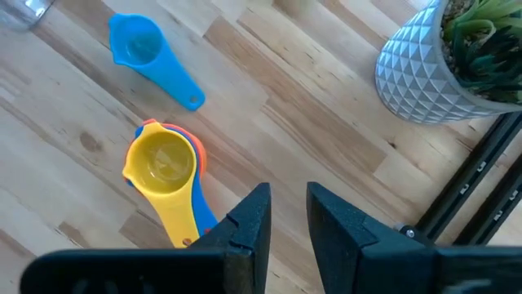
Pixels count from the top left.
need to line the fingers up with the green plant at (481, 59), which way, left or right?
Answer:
Right, I think.
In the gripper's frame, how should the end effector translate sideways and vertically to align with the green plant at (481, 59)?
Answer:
The gripper should go 165 millimeters to the right and 49 millimeters up.
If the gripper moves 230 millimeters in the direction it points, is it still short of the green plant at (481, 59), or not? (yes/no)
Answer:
No
